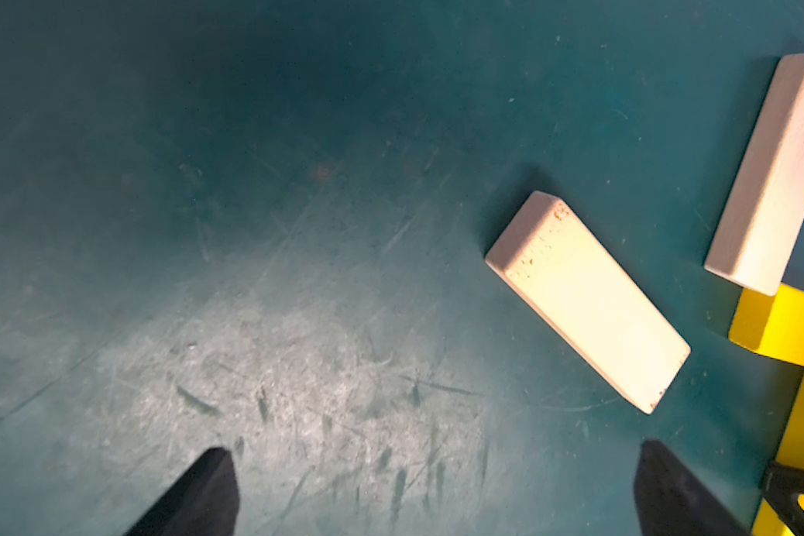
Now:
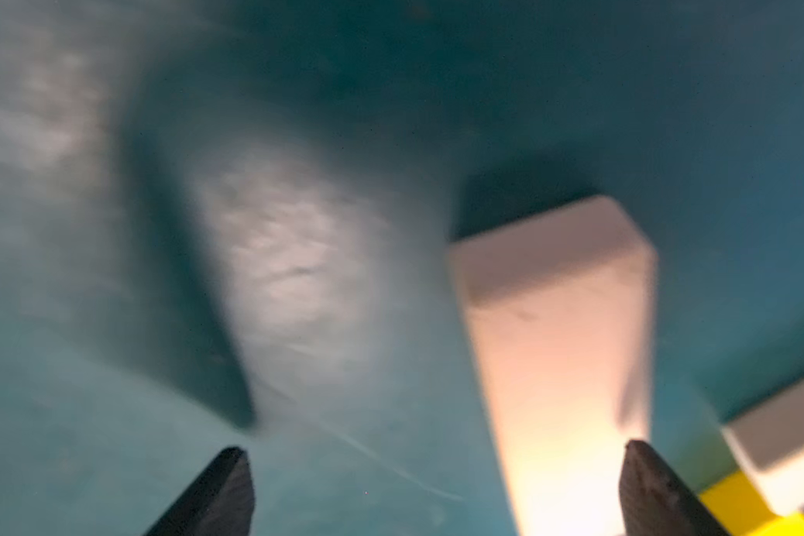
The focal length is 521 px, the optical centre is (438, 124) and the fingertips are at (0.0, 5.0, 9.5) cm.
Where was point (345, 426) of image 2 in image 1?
[497, 388]
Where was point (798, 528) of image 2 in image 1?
[802, 301]
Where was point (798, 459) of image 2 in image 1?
[742, 255]
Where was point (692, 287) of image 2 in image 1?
[615, 201]
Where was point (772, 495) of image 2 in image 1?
[755, 284]
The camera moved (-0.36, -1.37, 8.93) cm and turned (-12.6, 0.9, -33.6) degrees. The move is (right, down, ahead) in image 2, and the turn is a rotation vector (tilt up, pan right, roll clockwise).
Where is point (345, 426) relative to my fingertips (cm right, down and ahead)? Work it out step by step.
In image 1: (497, 388)
Lens distortion: small
Without the rotation = (497, 388) rotated by (12.6, -0.9, 33.6) degrees = (372, 250)
Shift in y = 250 - 426 = -176 px
Pixels from centre = 250 - 124 = 126 px
Depth = (focal length · move down - pixels from centre · move ahead) / shift = (521 · (-1.37) - 126 · 8.93) / (-176) = (-713.77 - 1125.18) / (-176) = -1838.95 / (-176) = 10.4 cm
Right of the camera ≈ -1.9 cm
Down from the camera ≈ 5.6 cm
From the fingertips = (right, down, depth) - fingertips = (-1.9, 5.6, 10.4) - (0.0, 5.0, 9.5) = (-1.9, 0.6, 0.9) cm
Is that point where the fingertips would close? maybe
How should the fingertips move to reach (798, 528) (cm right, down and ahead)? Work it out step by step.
In image 1: (802, 301)
Lens distortion: small
Without the rotation = (802, 301) rotated by (12.6, -0.9, 33.6) degrees = (648, 336)
Shift in y = 336 - 528 = -192 px
Pixels from centre = 336 - 124 = 212 px
Depth = (focal length · move down - pixels from centre · move ahead) / shift = (521 · (-1.37) - 212 · 8.93) / (-192) = (-713.77 - 1893.16) / (-192) = -2606.93 / (-192) = 13.6 cm
Right of the camera ≈ 9.5 cm
Down from the camera ≈ 10.0 cm
From the fingertips = (right, down, depth) - fingertips = (9.5, 10.0, 13.6) - (0.0, 5.0, 9.5) = (9.5, 5.0, 4.1) cm
Is that point where the fingertips would close? no
